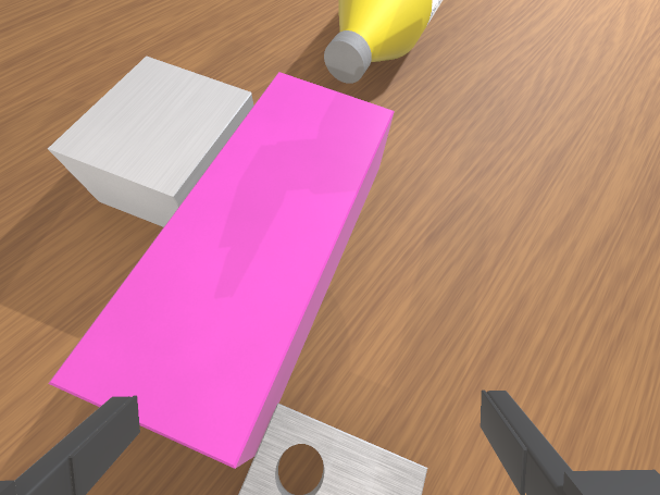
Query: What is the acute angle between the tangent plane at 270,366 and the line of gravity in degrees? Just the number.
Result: 90
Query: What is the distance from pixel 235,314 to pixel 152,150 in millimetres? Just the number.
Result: 99
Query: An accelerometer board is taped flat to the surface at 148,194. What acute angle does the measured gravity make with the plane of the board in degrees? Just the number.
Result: 0
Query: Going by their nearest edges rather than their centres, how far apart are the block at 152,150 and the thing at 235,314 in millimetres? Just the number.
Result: 9
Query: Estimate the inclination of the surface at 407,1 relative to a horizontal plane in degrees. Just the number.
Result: 51
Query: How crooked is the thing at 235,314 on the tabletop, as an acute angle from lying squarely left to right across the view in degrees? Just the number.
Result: 68
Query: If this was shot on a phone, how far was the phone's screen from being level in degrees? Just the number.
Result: 26
